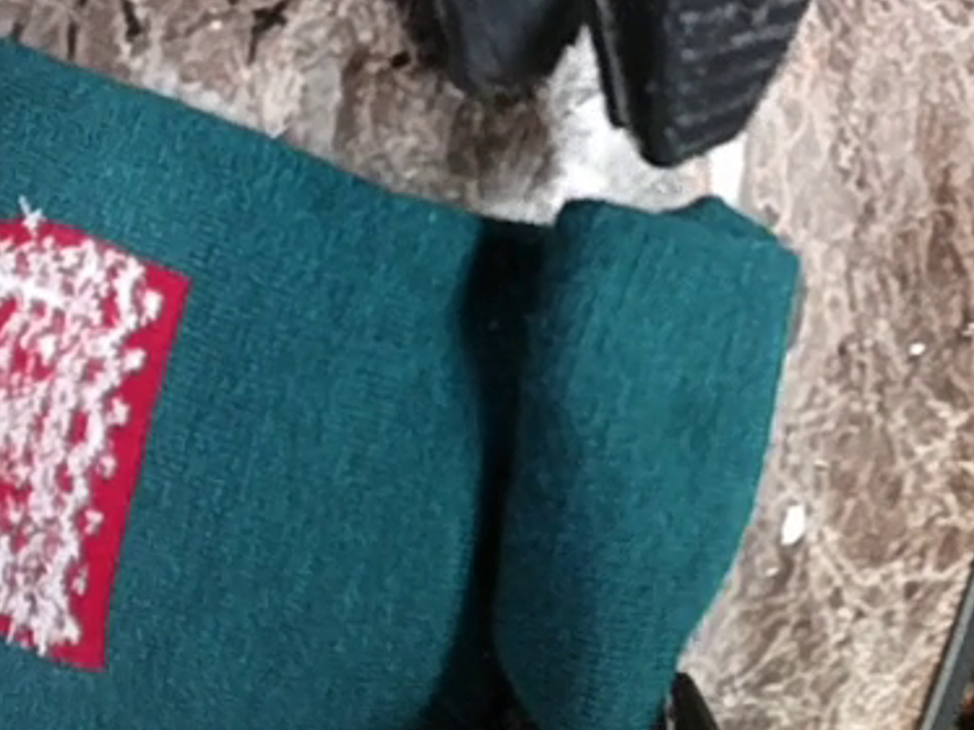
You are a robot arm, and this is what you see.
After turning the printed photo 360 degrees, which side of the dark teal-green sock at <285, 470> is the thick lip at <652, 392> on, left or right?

Right.

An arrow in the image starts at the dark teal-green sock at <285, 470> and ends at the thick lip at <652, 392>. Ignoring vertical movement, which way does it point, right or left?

Right.

